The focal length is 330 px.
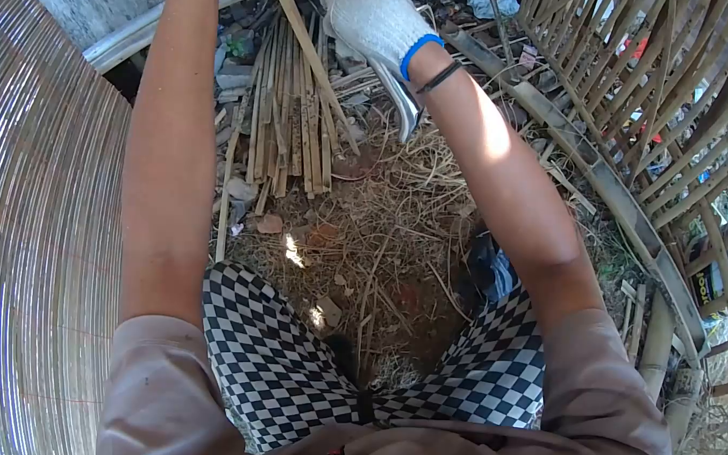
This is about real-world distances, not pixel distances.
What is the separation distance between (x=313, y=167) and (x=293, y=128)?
170 mm

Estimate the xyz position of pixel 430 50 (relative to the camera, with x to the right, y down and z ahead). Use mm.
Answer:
(59, -145, 244)

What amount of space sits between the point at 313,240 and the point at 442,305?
14.96 inches

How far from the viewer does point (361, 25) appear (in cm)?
24.0

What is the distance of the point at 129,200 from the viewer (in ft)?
0.679

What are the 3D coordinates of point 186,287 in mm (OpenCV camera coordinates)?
(-138, 50, 232)

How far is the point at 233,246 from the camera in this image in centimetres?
90.3

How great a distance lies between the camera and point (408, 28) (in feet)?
0.767

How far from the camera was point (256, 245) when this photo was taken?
35.21 inches

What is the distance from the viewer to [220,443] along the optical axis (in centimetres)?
19.0

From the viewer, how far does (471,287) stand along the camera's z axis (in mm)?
765

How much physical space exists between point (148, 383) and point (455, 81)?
329 mm

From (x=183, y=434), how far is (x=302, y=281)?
677 mm

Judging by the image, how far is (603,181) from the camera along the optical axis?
2.559 ft

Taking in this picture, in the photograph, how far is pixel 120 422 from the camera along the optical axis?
14.9 centimetres

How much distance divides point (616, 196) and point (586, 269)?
721 mm

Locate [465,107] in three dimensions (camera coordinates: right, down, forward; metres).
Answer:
(0.088, -0.099, 0.258)

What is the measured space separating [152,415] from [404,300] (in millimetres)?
684
